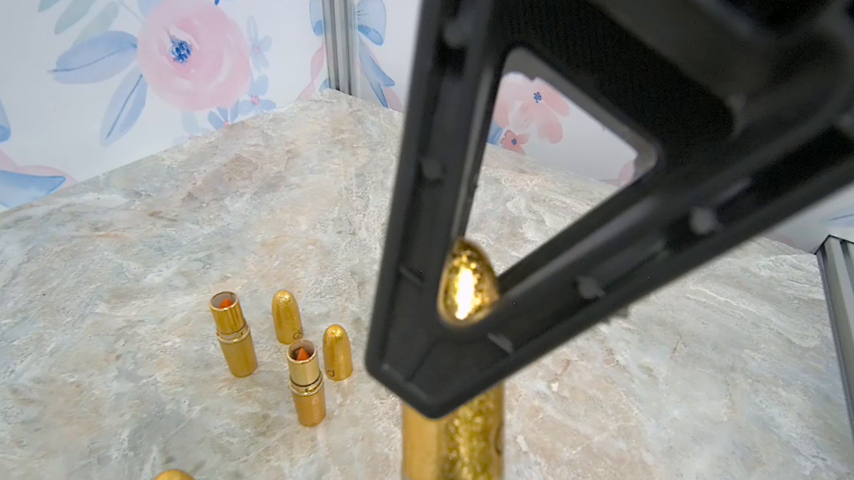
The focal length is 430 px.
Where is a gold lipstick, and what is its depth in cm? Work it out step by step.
Pixel: (235, 341)
Edges: (223, 291), (244, 376)
Span in pixels = √((244 - 223)² + (376 - 291)²) = 88 px
True span ≈ 6.0 cm
Distance = focal length · true span / span in pixels = 430 · 6.0 / 88 = 29.3 cm
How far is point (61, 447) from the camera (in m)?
0.256
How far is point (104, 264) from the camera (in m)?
0.364
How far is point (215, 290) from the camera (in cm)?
35.6
